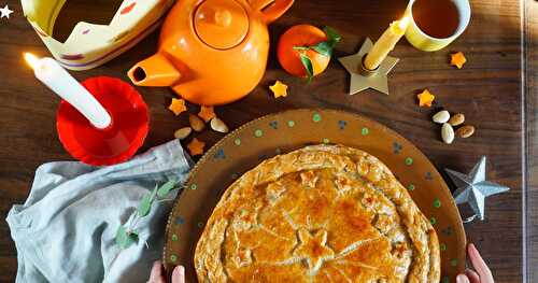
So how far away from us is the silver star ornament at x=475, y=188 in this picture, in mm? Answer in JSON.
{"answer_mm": 1000}
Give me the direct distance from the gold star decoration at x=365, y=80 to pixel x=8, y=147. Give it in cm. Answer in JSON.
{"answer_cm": 42.0}
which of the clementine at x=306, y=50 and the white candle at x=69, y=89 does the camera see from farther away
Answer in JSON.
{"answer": "clementine"}
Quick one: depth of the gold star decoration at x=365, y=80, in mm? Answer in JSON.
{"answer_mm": 1024}
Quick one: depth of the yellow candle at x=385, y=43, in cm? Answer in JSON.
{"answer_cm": 94.4}
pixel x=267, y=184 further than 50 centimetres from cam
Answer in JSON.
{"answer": true}
